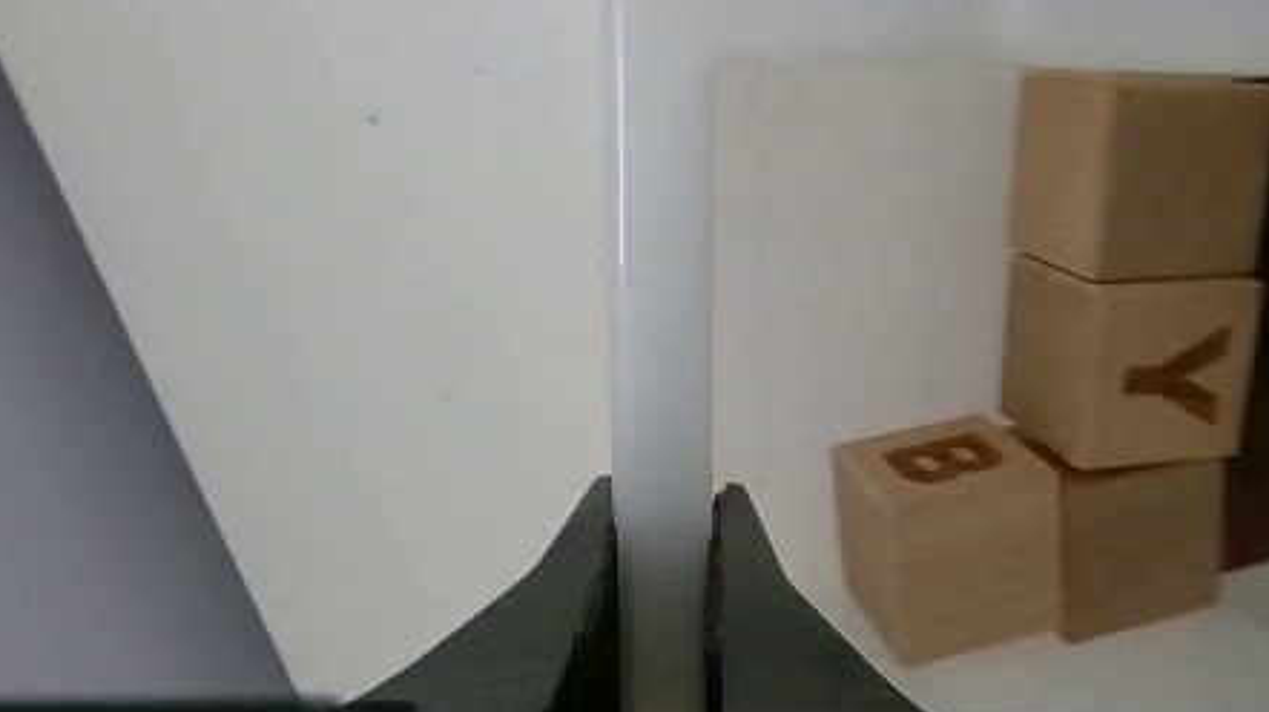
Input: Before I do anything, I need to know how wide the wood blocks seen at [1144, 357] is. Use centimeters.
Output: 4.1
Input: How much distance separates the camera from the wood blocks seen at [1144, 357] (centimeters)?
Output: 18.9
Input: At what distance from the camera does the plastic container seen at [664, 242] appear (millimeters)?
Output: 108
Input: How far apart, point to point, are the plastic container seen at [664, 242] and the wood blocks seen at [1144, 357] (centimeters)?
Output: 11.1
